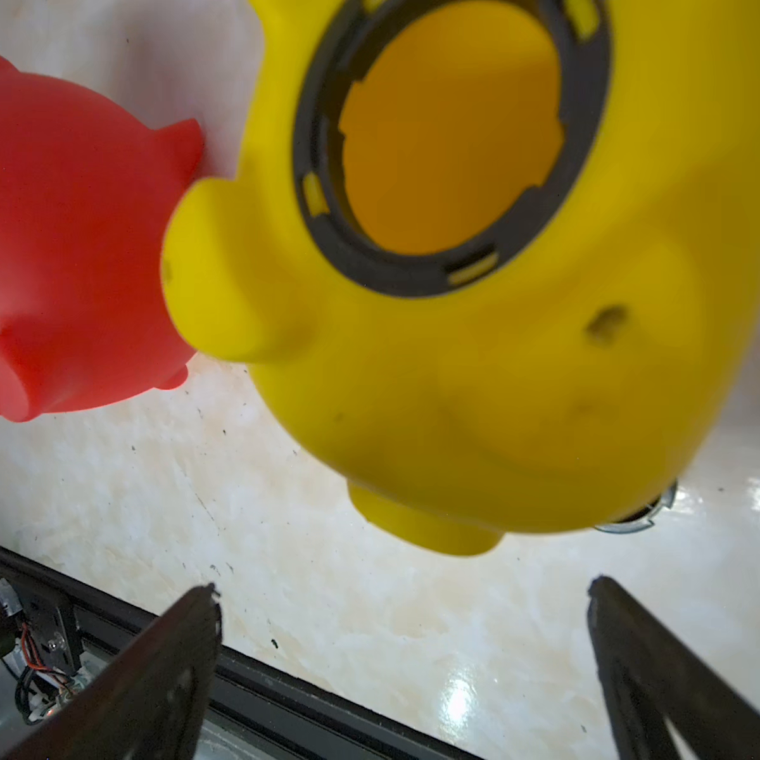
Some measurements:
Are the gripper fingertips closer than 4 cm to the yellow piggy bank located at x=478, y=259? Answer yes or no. No
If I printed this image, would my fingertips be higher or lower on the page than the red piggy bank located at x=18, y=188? The fingertips are lower in the image.
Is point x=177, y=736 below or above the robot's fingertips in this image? Point x=177, y=736 appears below the robot's fingertips in the image.
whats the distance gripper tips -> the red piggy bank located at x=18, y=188 The red piggy bank located at x=18, y=188 is 15.3 cm away.
